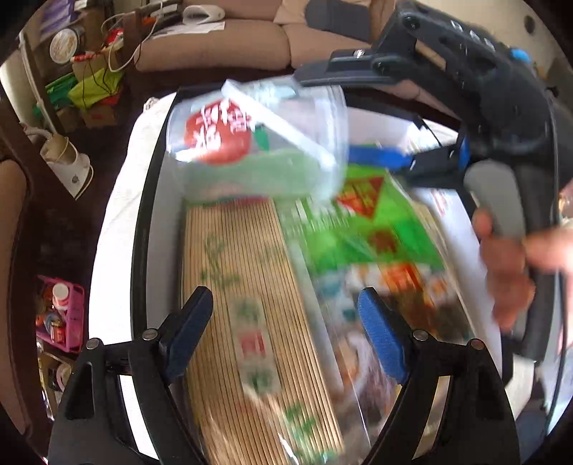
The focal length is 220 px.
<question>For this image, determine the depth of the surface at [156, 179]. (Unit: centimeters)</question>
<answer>12.0 centimetres.</answer>
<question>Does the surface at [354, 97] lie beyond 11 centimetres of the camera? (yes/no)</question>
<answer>Yes.</answer>
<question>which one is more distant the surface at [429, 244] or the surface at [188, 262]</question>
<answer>The surface at [429, 244].</answer>
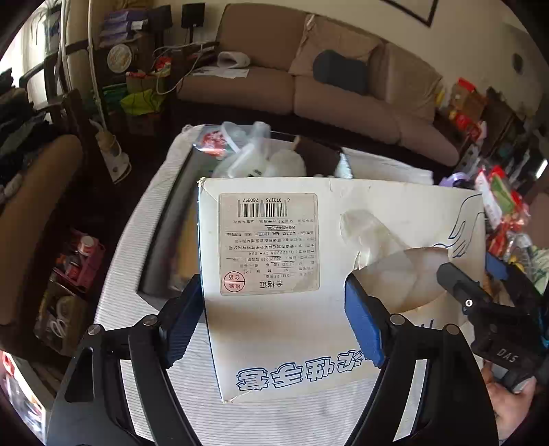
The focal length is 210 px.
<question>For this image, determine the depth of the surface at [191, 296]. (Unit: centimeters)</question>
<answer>8.7 centimetres.</answer>
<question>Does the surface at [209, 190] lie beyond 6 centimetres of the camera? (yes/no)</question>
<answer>Yes.</answer>
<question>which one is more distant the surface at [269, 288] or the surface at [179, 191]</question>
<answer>The surface at [179, 191].</answer>
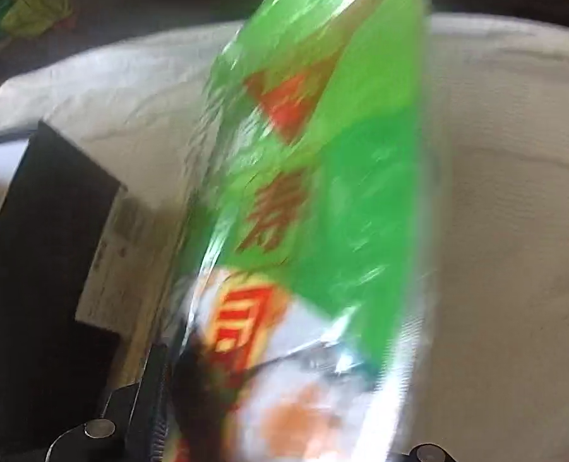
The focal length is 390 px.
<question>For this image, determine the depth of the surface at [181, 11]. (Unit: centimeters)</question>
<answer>77.7 centimetres.</answer>
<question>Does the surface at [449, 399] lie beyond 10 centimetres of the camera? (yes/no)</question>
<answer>Yes.</answer>
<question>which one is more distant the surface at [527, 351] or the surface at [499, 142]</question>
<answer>The surface at [499, 142].</answer>
